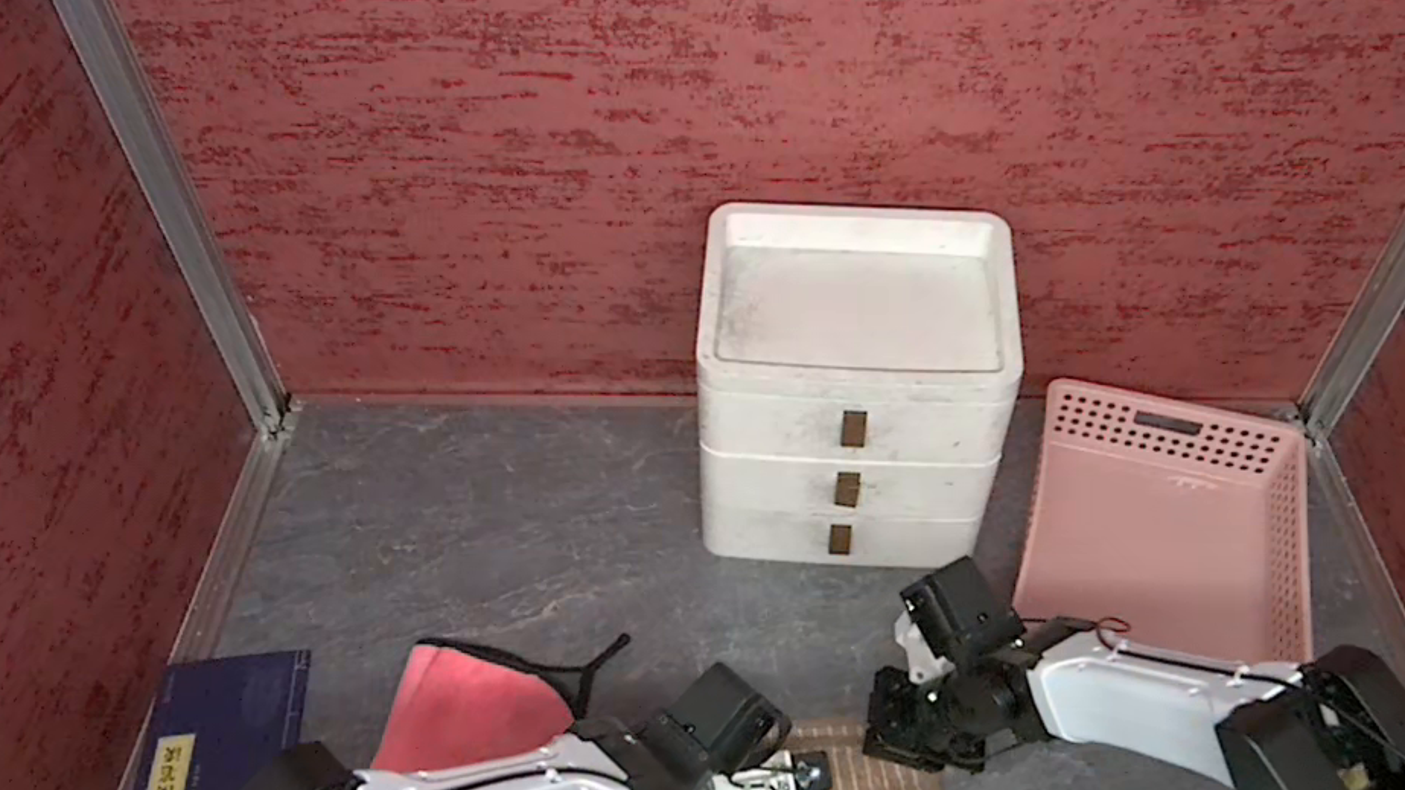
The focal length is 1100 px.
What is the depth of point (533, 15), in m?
0.92
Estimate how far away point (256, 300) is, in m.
1.17
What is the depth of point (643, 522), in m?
1.13
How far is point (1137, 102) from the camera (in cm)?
98.5
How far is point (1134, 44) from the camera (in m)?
0.94
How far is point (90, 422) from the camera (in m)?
0.94
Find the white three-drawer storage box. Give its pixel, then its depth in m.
(860, 370), 0.916 m
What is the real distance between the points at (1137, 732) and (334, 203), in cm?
87.5
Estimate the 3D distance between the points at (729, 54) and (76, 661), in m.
0.76
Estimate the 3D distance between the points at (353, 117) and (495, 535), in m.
0.41
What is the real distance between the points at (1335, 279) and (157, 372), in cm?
118.6
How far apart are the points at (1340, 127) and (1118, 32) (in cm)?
24.6
